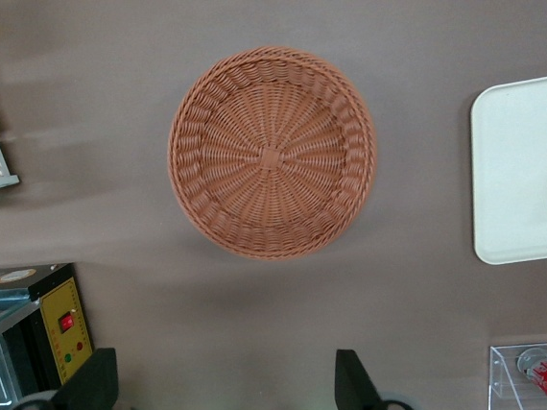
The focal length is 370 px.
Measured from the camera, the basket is 22 inches away.
